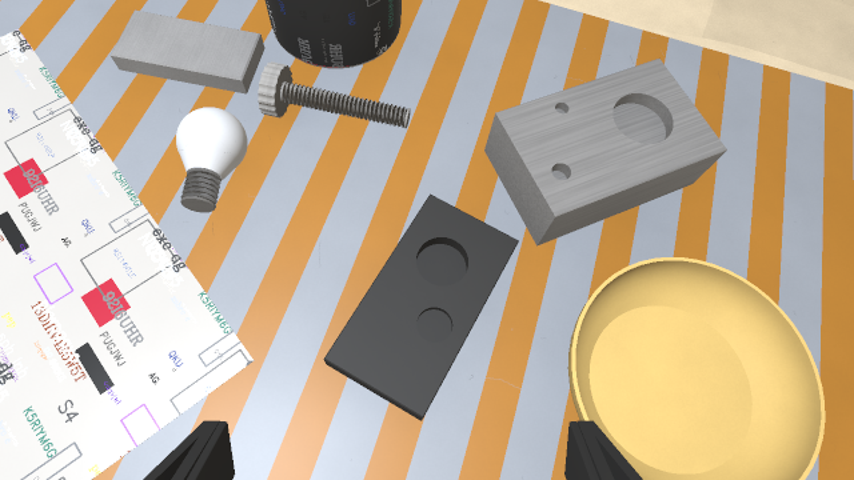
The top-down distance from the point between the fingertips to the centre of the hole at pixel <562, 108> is 155 millimetres.
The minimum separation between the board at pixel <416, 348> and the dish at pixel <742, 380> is 35 millimetres.
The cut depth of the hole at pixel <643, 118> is 7 millimetres.
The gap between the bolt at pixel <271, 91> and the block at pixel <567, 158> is 37 millimetres.
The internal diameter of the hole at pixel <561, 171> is 8 millimetres.
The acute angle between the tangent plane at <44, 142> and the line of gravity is 90 degrees.
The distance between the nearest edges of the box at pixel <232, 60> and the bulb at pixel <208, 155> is 23 millimetres.
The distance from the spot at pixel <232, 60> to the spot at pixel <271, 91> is 34 millimetres.
